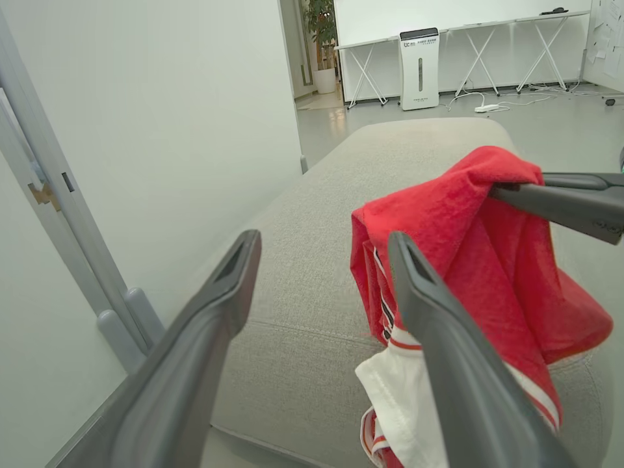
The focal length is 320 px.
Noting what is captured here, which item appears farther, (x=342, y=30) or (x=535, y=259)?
(x=342, y=30)

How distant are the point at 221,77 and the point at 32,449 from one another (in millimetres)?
857

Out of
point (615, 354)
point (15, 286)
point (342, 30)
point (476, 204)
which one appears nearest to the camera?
point (476, 204)

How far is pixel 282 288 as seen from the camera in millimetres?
397

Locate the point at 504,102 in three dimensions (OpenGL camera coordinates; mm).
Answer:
(1574, 1077, -2533)

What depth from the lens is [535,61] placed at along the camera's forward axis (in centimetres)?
252.5

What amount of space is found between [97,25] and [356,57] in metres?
3.56

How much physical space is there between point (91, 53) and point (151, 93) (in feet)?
0.43

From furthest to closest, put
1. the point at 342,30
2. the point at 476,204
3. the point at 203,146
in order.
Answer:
the point at 342,30
the point at 203,146
the point at 476,204

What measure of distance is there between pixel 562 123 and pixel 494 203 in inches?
86.88

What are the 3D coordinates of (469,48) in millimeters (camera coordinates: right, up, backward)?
(1431, 1683, -2789)

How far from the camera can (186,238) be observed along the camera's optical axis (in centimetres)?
76.2

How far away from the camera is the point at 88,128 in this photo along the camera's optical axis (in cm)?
53.6

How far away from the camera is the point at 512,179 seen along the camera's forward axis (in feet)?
0.54

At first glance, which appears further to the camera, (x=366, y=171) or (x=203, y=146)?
(x=203, y=146)

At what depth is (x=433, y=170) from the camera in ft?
1.98

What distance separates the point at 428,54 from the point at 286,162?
234.2cm

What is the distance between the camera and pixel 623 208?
5.48 inches

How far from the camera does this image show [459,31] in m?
2.77

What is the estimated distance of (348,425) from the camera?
346 mm

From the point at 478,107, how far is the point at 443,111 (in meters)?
0.32

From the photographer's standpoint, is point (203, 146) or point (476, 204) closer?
point (476, 204)

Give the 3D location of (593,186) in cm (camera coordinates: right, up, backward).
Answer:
(14.2, 2.4, -15.5)
